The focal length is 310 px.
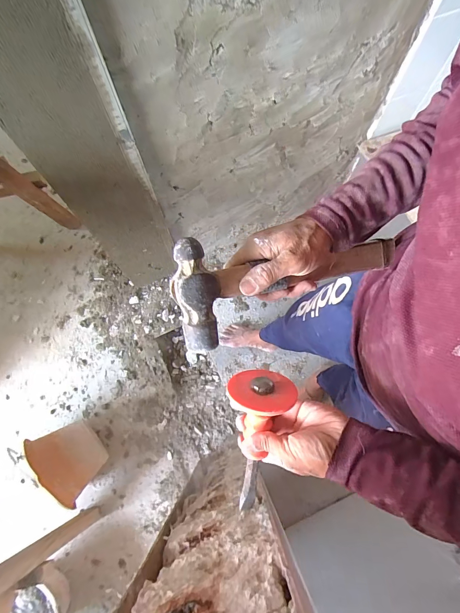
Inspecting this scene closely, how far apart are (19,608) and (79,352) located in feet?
2.45

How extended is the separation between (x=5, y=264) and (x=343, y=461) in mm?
1418

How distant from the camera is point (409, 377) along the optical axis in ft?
0.92

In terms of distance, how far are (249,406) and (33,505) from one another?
1.17 m

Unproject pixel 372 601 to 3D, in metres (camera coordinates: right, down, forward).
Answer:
(0.274, 0.569, 0.605)

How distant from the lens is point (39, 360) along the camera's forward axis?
1186 millimetres

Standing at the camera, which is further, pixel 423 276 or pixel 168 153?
pixel 168 153

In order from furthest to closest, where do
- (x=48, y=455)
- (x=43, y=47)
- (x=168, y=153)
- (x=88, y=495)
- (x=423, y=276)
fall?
(x=88, y=495) > (x=48, y=455) > (x=168, y=153) > (x=43, y=47) > (x=423, y=276)

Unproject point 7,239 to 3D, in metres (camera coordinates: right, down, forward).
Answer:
(-0.923, -0.278, 1.303)

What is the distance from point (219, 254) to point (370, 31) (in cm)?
82.4

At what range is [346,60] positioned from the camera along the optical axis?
0.72 meters

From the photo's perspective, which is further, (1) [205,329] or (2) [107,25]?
(2) [107,25]

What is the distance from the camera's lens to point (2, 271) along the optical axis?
1.25m

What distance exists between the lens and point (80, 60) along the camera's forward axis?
1.578 feet

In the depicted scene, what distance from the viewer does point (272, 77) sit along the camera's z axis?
0.68 m

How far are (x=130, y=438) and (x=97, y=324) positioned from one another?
44.3 centimetres

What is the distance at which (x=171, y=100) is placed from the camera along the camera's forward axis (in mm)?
632

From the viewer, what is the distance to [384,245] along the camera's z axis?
0.41 metres

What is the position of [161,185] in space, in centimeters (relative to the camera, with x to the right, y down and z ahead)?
(-18.1, -32.0, 82.9)

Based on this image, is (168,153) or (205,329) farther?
(168,153)

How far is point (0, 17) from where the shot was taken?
408mm

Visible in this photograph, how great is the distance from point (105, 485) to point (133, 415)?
0.784ft

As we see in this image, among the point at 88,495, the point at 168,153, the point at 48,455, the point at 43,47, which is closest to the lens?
the point at 43,47
